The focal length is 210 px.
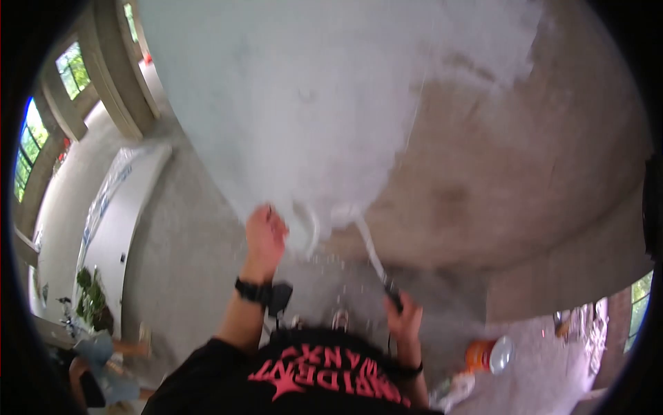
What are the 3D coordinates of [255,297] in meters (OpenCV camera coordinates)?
(-0.141, 0.153, 0.326)

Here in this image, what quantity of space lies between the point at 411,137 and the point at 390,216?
0.442 metres

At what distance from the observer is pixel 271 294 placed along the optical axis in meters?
0.342

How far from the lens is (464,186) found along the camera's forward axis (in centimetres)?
62.6

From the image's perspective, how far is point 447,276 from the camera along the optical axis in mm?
1441

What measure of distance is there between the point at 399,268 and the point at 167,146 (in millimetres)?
2719

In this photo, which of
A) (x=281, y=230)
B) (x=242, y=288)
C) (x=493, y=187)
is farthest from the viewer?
(x=493, y=187)

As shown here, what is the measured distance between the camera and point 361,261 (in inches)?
59.15

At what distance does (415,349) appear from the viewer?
13.84 inches

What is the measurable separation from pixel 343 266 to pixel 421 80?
1.337 metres

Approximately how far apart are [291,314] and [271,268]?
1152 mm

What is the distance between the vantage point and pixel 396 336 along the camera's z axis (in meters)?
0.357

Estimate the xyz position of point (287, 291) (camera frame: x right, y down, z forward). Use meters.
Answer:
(-0.086, 0.142, 0.344)

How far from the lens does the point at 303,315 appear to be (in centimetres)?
130.9

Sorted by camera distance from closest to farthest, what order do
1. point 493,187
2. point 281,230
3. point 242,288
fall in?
point 242,288
point 281,230
point 493,187

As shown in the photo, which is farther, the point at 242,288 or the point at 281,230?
the point at 281,230

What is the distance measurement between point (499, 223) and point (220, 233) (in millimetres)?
1843

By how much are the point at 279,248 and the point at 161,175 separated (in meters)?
2.418

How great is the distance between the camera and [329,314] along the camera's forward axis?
51.61 inches

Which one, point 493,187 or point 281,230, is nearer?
point 281,230

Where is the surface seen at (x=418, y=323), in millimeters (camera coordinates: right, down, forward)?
(168, 233, 366)

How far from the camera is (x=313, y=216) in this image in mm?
512
